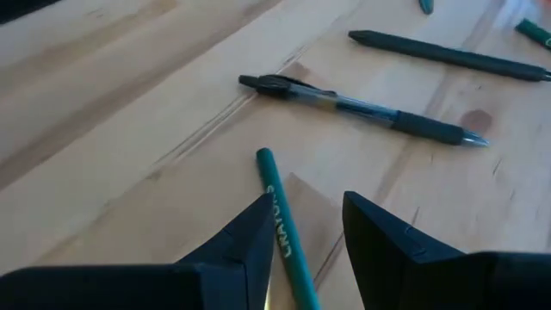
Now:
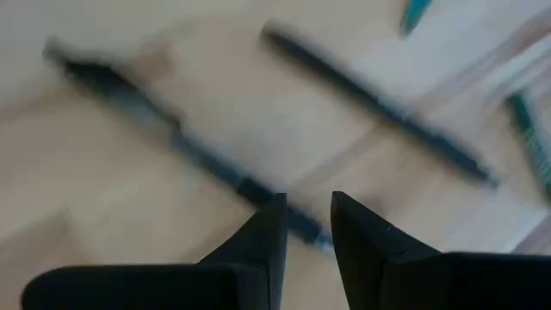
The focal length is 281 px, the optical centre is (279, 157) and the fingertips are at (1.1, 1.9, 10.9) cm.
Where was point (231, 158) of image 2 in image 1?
[374, 108]
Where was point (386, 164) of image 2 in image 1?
[470, 89]
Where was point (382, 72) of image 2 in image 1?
[429, 38]
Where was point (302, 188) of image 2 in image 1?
[430, 115]
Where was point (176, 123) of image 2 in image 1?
[334, 93]
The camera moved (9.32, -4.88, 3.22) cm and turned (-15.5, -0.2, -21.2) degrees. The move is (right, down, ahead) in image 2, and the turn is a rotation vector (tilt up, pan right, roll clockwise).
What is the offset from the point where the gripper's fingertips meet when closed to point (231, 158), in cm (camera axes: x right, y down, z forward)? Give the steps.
In image 1: (374, 108)
Lens distortion: small
Without the rotation = (374, 108) rotated by (15.5, 0.2, 21.2) degrees = (408, 68)
Shift in x = 408 - 231 = 177 px
Pixels from centre = 408 - 279 = 129 px
Depth = (focal length * move right - pixels from centre * move ahead) / shift = (281 * 9.32 - 129 * 3.22) / 177 = (2618.92 - 415.38) / 177 = 2203.54 / 177 = 12.4 cm
Right of the camera = (x - centre x) * depth / focal length = (231 - 279) * 12.4 / 281 = -2.1 cm
Down from the camera = (y - centre y) * depth / focal length = (158 - 157) * 12.4 / 281 = 0.0 cm
Offset = (right, down, depth) - fingertips = (-2.1, 0.0, 12.4) - (1.1, 1.9, 10.9) = (-3.2, -1.9, 1.5) cm
Between the fingers? no
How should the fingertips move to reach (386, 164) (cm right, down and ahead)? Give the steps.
In image 1: (470, 89)
Lens distortion: small
Without the rotation = (470, 89) rotated by (15.5, 0.2, 21.2) degrees = (512, 86)
Shift in x = 512 - 386 = 126 px
Pixels from centre = 512 - 279 = 233 px
Depth = (focal length * move right - pixels from centre * move ahead) / shift = (281 * 9.32 - 233 * 3.22) / 126 = (2618.92 - 750.26) / 126 = 1868.66 / 126 = 14.8 cm
Right of the camera = (x - centre x) * depth / focal length = (386 - 279) * 14.8 / 281 = 5.6 cm
Down from the camera = (y - centre y) * depth / focal length = (164 - 157) * 14.8 / 281 = 0.4 cm
Offset = (right, down, depth) - fingertips = (5.6, 0.4, 14.8) - (1.1, 1.9, 10.9) = (4.5, -1.5, 3.9) cm
Between the fingers? no
